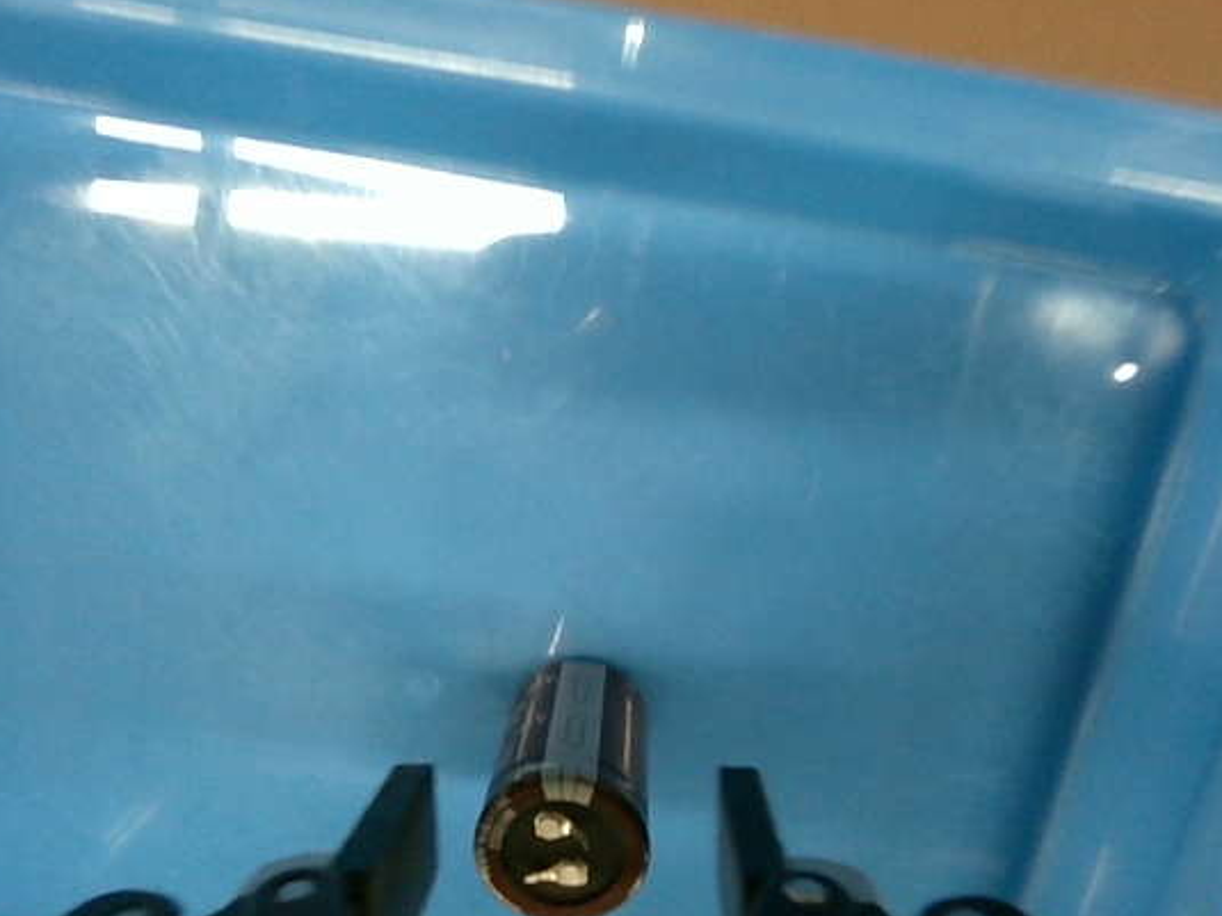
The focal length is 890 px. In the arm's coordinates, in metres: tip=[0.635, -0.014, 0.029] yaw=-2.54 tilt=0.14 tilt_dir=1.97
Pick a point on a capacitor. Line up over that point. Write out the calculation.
Capacitor: pixel (567, 786)
Going straight down, the gripper lands at: (573, 844)
Offset right in the image ~ 0.001 m
Offset up in the image ~ 0.020 m
Image right, in the arm's axes = (cos(yaw), sin(yaw)) = (cos(-2.54), sin(-2.54)) = (-0.824, -0.566)
Image up, in the arm's axes = (-sin(yaw), cos(yaw)) = (0.566, -0.824)
Move = offset right * image right + offset up * image up = 0.001 * (-0.824, -0.566) + 0.020 * (0.566, -0.824) = (0.010, -0.017) m
New position = tip + move = (0.635, -0.014) + (0.010, -0.017) = (0.645, -0.031) m
Length of the move = sqrt(0.010**2 + (-0.017)**2) = 0.01972 m
Lined up before moving (within 0.02 m)? 0.01972 < 0.02, so yes
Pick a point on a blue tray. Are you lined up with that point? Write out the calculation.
Blue tray: pixel (1216, 521)
Going straight down, the gripper lands at: (573, 844)
Offset right in the image ~ 0.122 m
Offset up in the image ~ 0.056 m
Image right, in the arm's axes = (cos(yaw), sin(yaw)) = (cos(-2.54), sin(-2.54)) = (-0.824, -0.566)
Image up, in the arm's axes = (-sin(yaw), cos(yaw)) = (0.566, -0.824)
Move = offset right * image right + offset up * image up = 0.122 * (-0.824, -0.566) + 0.056 * (0.566, -0.824) = (-0.069, -0.115) m
New position = tip + move = (0.635, -0.014) + (-0.069, -0.115) = (0.566, -0.129) m
Length of the move = sqrt((-0.069)**2 + (-0.115)**2) = 0.134 m
Lined up (within 0.02 m)? 0.134 >= 0.02, so no
